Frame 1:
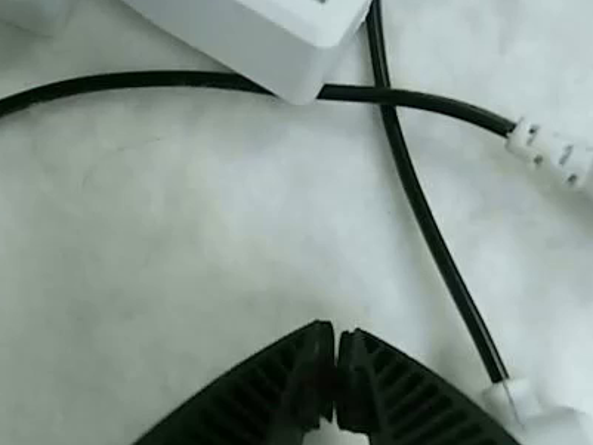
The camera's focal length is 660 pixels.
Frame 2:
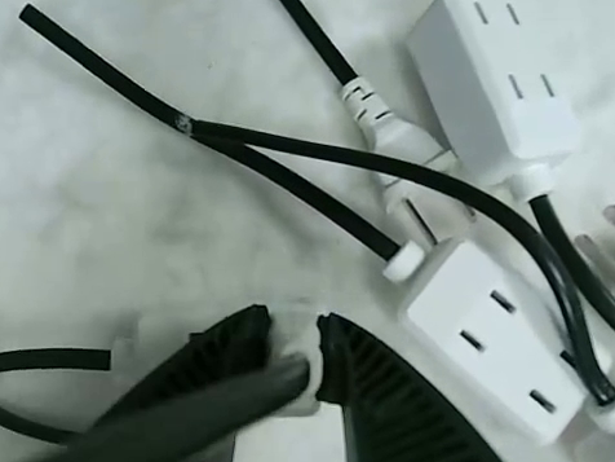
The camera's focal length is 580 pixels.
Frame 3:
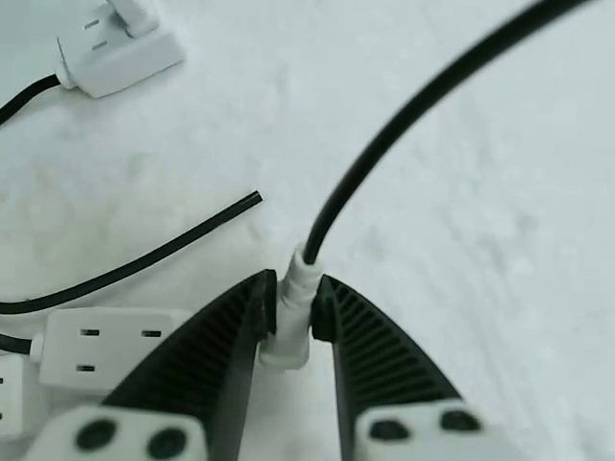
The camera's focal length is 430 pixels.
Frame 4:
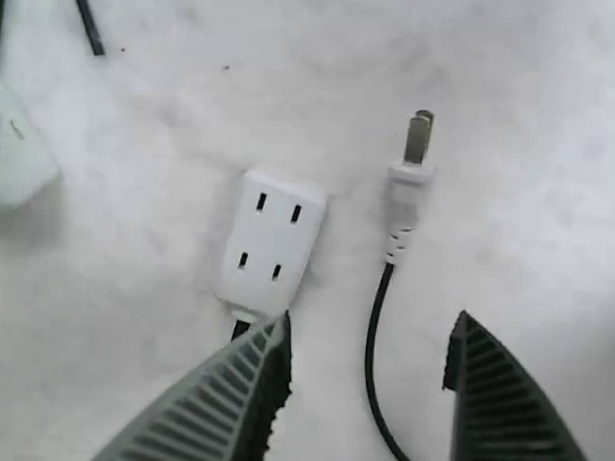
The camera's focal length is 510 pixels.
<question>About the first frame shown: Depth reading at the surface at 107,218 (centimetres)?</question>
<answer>14.6</answer>
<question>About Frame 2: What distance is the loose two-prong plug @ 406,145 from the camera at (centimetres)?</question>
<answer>15.9</answer>
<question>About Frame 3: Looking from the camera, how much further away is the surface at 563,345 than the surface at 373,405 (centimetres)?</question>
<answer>6.9</answer>
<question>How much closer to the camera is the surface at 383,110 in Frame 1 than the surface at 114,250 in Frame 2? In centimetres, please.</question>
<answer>2.9</answer>
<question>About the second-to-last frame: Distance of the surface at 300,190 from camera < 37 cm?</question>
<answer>yes</answer>
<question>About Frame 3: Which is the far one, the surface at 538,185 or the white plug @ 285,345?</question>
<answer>surface at 538,185</answer>
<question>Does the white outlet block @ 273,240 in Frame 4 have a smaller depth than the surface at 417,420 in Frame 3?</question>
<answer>no</answer>
